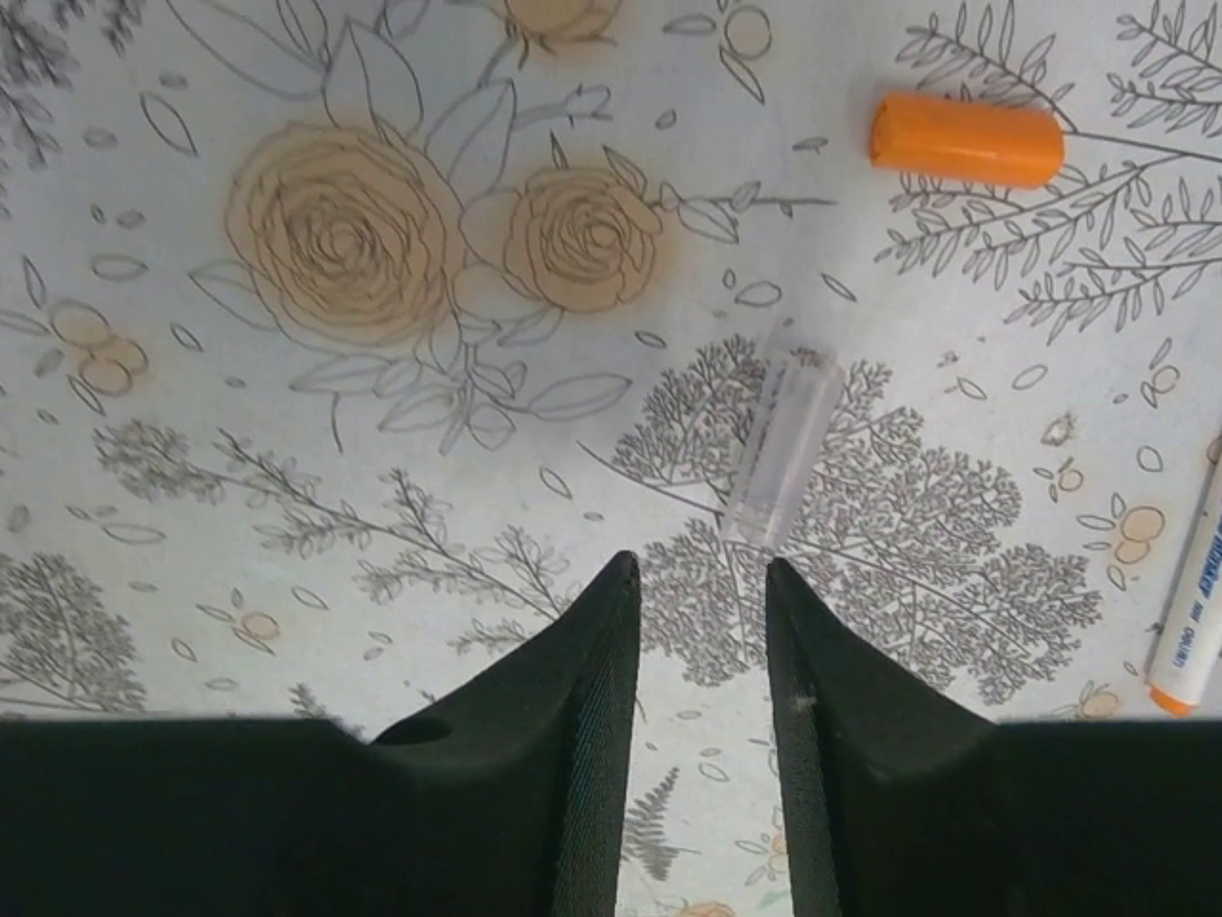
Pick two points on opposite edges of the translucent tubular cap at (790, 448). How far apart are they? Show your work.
Actual size: about 1.5 cm
Edges: (750, 437), (818, 457)
Size in the image = sqrt((818 - 750)^2 + (457 - 437)^2) = 71 px
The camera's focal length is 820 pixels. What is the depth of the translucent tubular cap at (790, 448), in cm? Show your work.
Distance from the camera = focal length * actual size / size in the image = 820 * 1.5 / 71 = 17.3 cm
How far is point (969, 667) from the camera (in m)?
0.209
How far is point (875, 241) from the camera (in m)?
0.151
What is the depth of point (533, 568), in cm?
18.1
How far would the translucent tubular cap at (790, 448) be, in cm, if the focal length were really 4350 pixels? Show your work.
Distance from the camera = focal length * actual size / size in the image = 4350 * 1.5 / 71 = 91.9 cm
